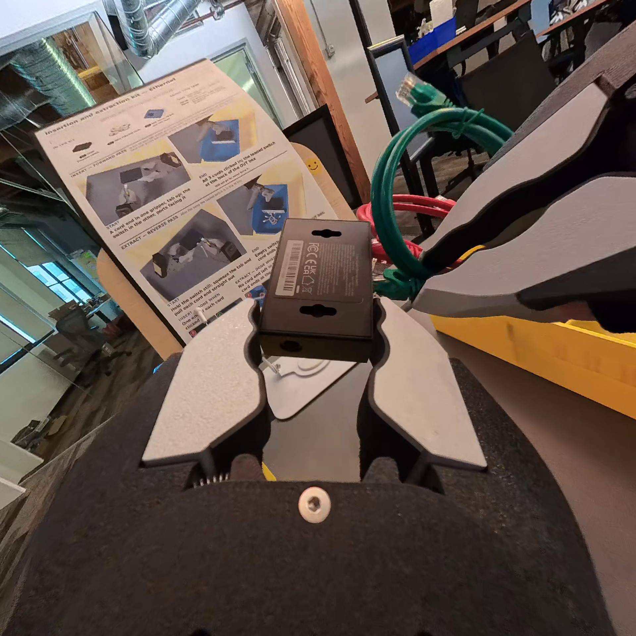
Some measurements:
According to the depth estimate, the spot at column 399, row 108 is 30.7 in from the camera.
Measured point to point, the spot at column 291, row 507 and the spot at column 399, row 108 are 39.6 in apart.
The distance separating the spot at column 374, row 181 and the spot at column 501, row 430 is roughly 5.3 in.
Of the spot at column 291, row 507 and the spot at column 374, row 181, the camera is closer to the spot at column 291, row 507.
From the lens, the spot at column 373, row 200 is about 5.8 in away.
